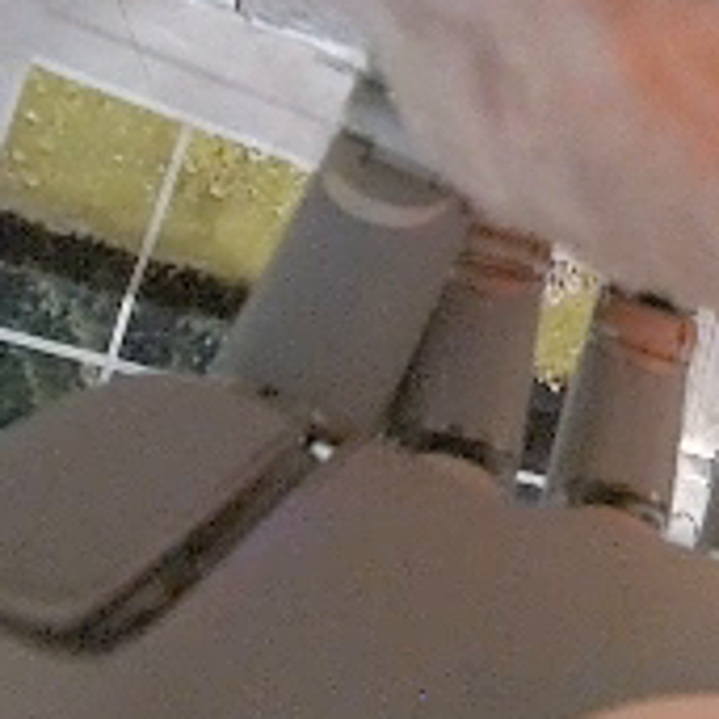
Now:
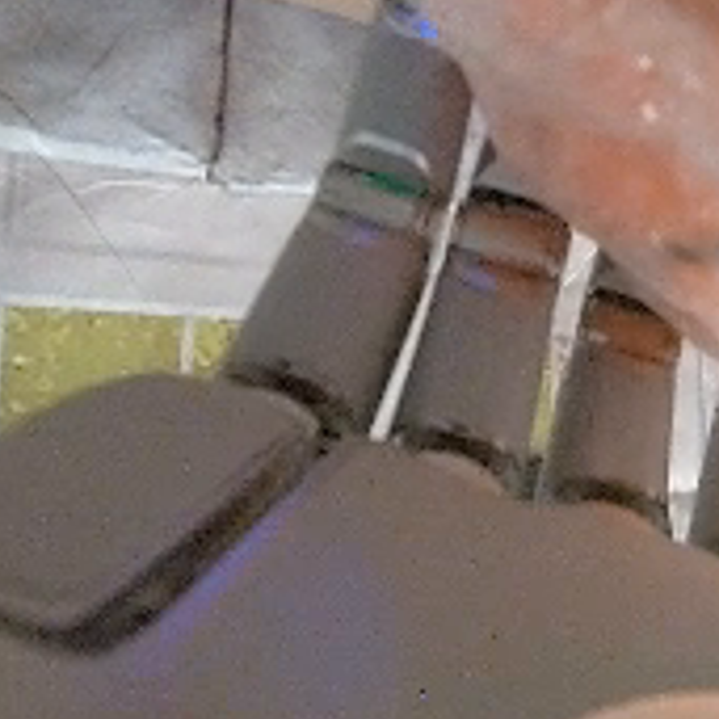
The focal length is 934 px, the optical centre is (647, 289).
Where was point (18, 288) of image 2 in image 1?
[46, 53]
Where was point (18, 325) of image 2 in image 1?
[38, 85]
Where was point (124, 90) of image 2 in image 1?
out of view
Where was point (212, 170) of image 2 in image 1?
[241, 1]
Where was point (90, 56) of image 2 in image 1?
out of view
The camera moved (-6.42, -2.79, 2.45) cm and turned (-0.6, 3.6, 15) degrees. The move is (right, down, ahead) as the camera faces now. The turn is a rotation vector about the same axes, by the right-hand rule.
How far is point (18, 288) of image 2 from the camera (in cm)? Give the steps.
Same point in image 1: (46, 53)
Lens distortion: small, but non-square pixels can throw off triangulation
Depth by eye ≈ 42.1 cm
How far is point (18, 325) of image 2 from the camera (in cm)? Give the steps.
Same point in image 1: (38, 85)
Lens distortion: small, but non-square pixels can throw off triangulation
Depth by eye ≈ 42.1 cm
